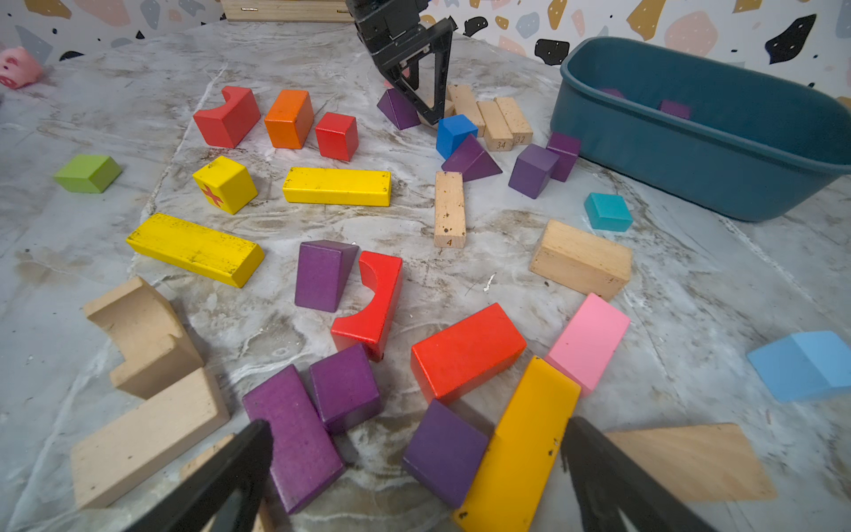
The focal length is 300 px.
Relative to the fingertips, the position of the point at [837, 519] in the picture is lower.
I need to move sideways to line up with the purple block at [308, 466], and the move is 53 mm left.
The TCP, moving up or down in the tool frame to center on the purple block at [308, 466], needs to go 53 mm down.
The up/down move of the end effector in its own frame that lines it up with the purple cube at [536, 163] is 44 mm up.
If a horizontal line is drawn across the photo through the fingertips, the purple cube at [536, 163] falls above it.
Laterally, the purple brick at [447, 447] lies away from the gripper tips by 11 mm right.
